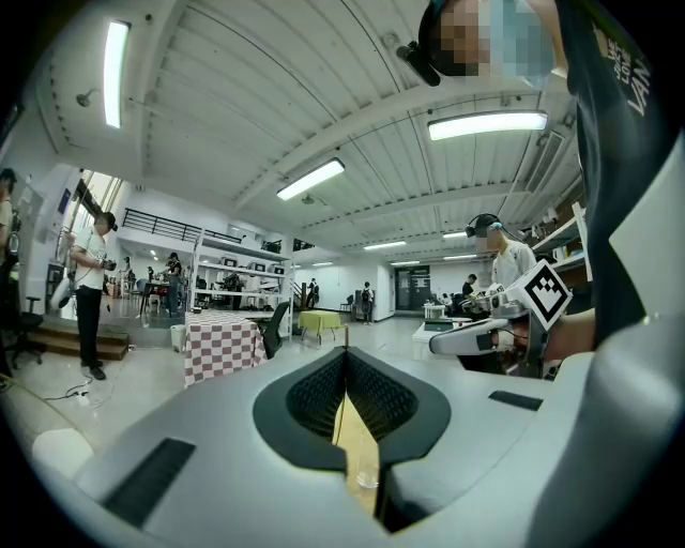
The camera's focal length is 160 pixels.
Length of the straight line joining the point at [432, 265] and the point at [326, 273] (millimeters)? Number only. 3855
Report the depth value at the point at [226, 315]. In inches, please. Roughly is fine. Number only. 65
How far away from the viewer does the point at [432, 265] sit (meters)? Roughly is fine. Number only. 5.24
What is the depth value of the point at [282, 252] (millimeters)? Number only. 4057
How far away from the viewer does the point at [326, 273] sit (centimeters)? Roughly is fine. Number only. 610
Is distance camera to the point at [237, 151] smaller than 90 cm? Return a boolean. false
